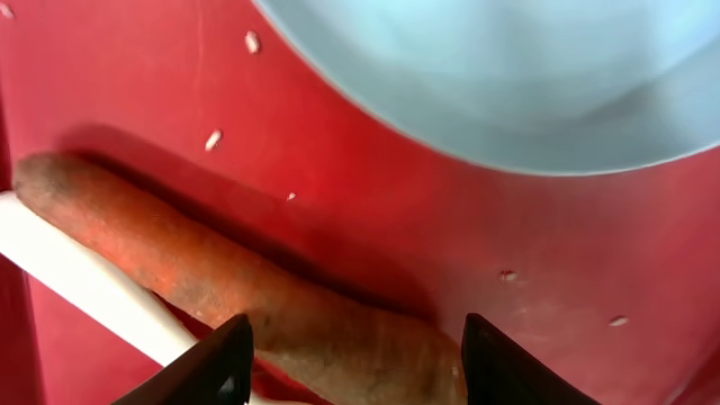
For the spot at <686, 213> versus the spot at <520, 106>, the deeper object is the spot at <686, 213>.
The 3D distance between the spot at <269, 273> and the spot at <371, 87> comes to 6 centimetres.
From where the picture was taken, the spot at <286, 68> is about 9 centimetres away.
